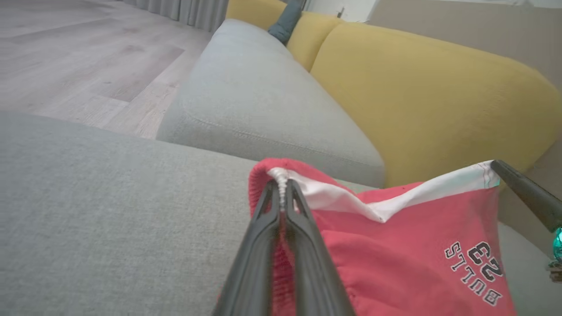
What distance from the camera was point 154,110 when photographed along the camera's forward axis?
0.967 m

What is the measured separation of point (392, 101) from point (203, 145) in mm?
590

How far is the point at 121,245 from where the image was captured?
0.463 feet

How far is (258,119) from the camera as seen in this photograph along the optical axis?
1.485 feet

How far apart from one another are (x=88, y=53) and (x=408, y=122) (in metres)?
1.648

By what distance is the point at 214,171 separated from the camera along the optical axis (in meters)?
0.240

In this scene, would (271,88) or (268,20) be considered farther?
(268,20)

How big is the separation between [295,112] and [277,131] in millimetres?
102

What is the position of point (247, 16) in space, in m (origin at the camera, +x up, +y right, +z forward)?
(1.592, -0.346, 2.213)

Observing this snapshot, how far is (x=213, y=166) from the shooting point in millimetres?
248

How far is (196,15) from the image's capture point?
9.438ft

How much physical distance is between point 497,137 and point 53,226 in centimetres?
71.4

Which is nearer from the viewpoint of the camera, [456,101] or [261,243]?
[261,243]

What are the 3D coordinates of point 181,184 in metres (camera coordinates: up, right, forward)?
(-0.017, -0.096, 0.205)

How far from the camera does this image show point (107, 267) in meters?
0.128

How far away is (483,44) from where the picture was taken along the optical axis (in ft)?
2.429

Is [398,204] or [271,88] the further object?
[271,88]
